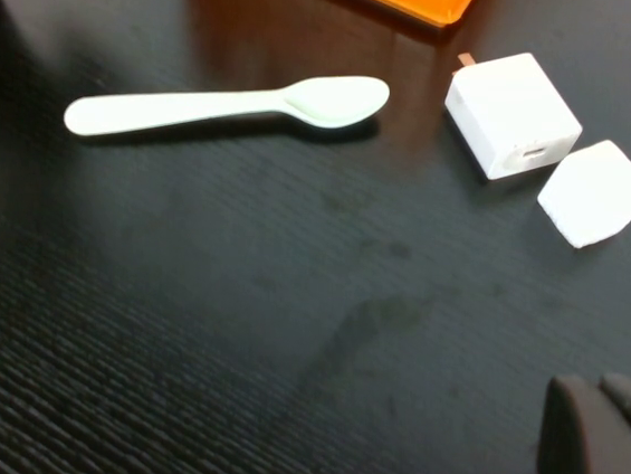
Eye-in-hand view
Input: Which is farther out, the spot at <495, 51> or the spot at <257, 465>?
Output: The spot at <495, 51>
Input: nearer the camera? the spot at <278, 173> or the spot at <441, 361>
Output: The spot at <441, 361>
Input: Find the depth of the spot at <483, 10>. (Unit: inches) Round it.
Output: 16 inches
